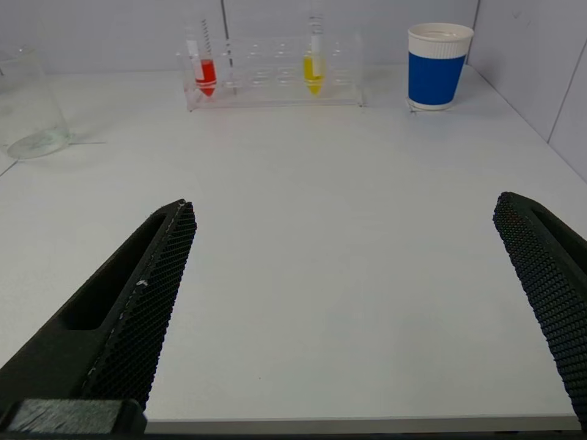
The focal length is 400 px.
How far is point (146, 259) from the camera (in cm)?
9.6
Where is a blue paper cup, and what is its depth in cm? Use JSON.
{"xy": [440, 40], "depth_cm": 45.2}
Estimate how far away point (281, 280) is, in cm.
28.7
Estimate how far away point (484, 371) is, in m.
0.226
